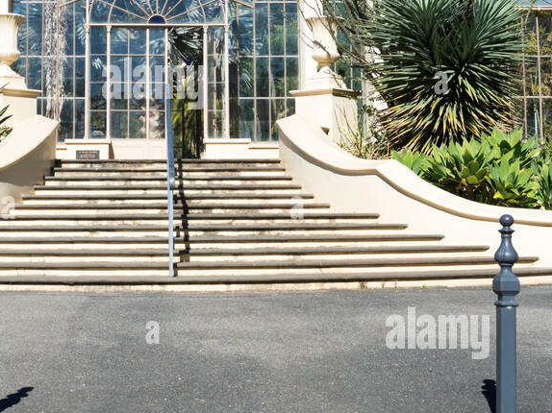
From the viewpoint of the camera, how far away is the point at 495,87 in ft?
43.1

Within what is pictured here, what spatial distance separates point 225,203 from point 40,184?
3019 mm

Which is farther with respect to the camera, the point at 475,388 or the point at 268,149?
the point at 268,149

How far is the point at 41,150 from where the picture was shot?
12.7 meters

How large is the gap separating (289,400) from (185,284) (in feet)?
13.0

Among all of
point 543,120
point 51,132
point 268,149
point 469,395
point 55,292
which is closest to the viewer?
point 469,395

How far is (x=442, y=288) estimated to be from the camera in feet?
31.8

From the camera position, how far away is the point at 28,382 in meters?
5.56

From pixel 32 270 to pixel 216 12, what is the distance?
12.0 metres

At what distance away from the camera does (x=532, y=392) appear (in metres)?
5.71

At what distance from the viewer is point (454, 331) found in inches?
293

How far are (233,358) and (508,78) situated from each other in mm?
8528

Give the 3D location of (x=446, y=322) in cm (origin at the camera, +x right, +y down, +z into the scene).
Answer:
(148, 101, 774)

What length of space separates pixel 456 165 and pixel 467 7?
2.98 m

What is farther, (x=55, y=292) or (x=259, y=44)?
(x=259, y=44)

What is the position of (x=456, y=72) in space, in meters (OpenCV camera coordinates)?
(2.70, -2.05, 12.89)

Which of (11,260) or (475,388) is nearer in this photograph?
(475,388)

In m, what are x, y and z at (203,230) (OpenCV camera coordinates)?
(-0.97, 0.32, 10.98)

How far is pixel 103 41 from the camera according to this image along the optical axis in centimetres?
1968

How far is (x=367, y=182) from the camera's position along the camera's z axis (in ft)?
38.3

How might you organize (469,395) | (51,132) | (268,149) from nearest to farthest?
1. (469,395)
2. (51,132)
3. (268,149)

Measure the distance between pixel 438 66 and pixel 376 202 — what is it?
104 inches

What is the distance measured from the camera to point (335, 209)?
12.1 m
